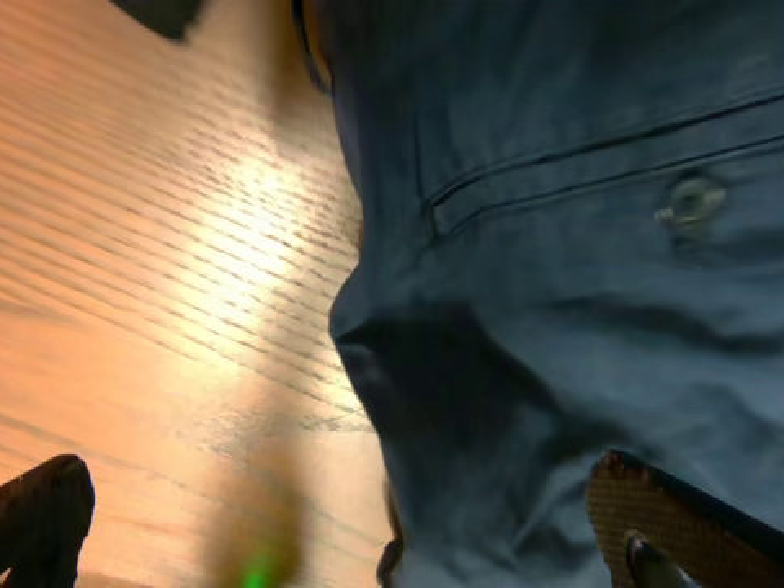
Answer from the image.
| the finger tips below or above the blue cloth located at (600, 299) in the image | below |
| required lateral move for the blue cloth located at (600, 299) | right |
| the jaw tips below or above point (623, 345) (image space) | below |
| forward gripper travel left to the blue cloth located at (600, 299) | 8.7 centimeters |
